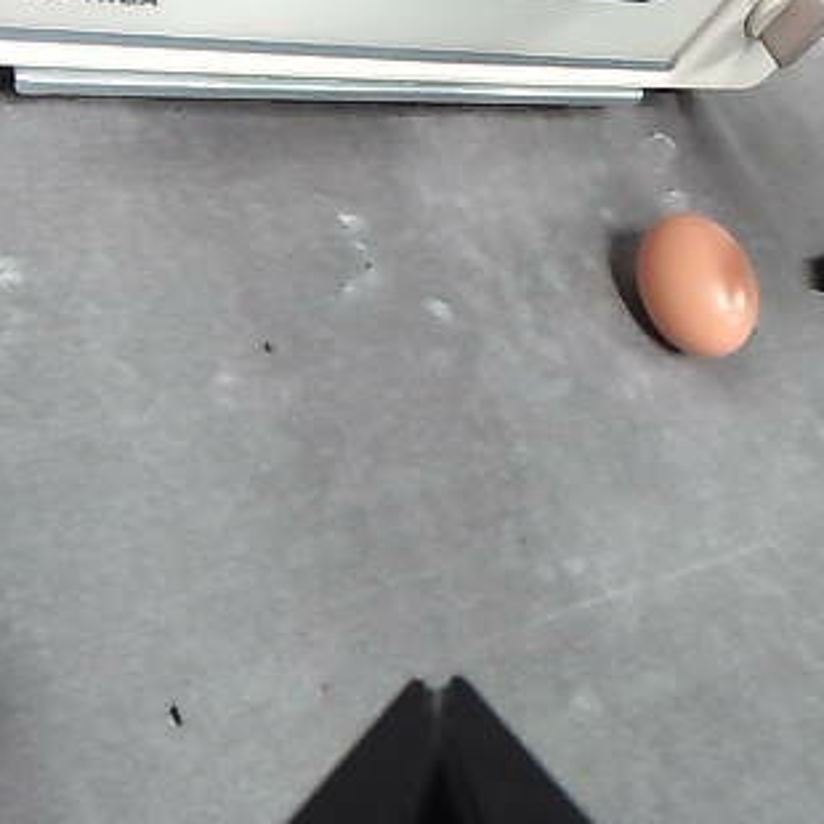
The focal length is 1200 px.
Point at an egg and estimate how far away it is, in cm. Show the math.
Location: (700, 293)
Opposite edges: (665, 219), (731, 352)
Size in pixels = sqrt((731 - 665)^2 + (352 - 219)^2) = 148 px
Physical size ≈ 5.8 cm
Depth = focal length * physical size / size in pixels = 1200 * 5.8 / 148 = 47.0 cm
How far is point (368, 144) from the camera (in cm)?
45.2
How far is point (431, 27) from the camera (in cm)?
42.3
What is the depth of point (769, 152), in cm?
59.0
